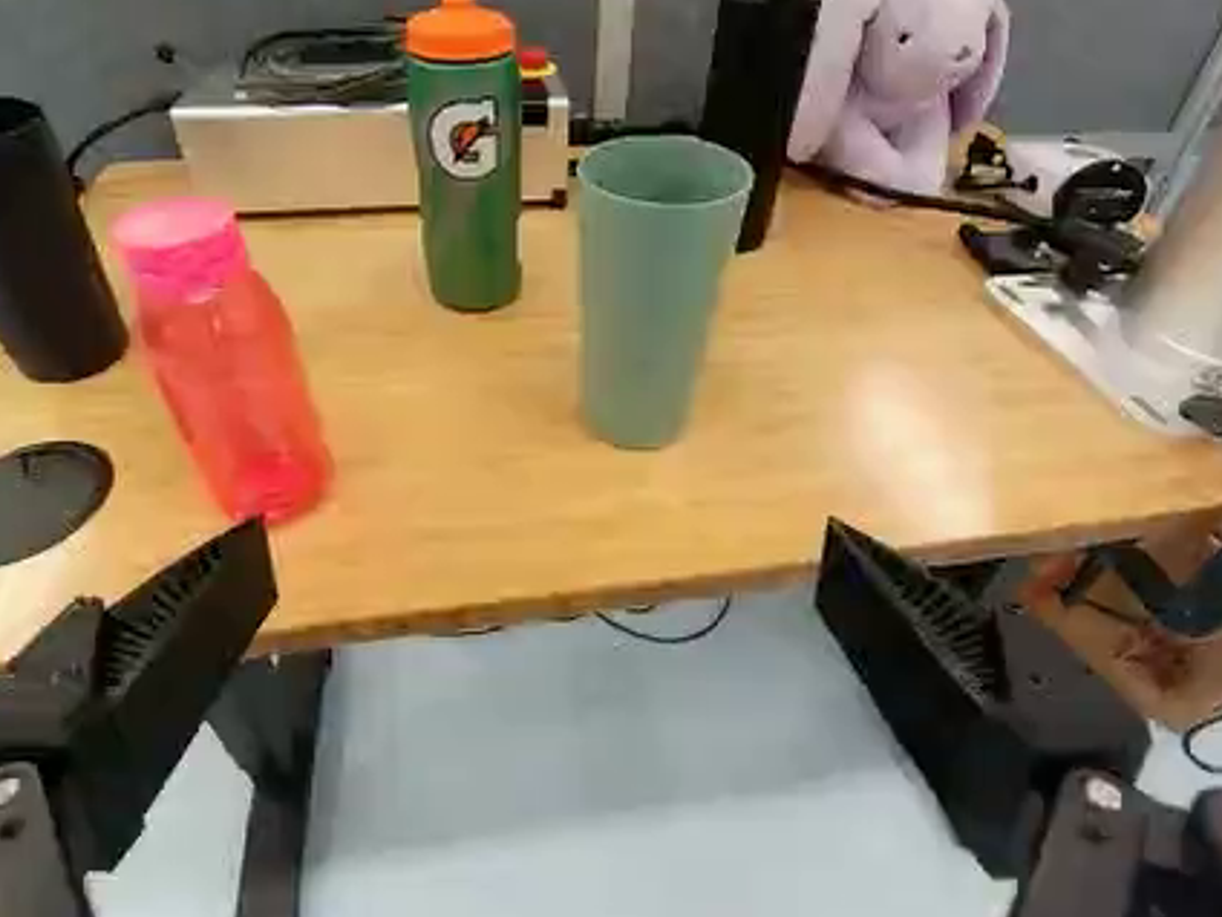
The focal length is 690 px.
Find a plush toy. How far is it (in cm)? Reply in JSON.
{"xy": [909, 56], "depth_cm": 60.5}
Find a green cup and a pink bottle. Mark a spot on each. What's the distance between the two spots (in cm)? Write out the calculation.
Green cup: pixel (641, 382), depth ≈ 38.6 cm
Pink bottle: pixel (217, 335), depth ≈ 29.6 cm
Offset across the image ≈ 19.6 cm
Depth offset = 38.6 - 29.6 = 9.0 cm
Total distance = sqrt(offset across the image^2 + depth offset^2) = sqrt(19.6^2 + 9.0^2) = 21.6 cm
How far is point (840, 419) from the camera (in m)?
0.445
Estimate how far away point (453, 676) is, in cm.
101.0
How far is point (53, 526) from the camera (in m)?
0.371
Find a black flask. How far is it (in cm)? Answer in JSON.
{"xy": [762, 27], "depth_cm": 49.1}
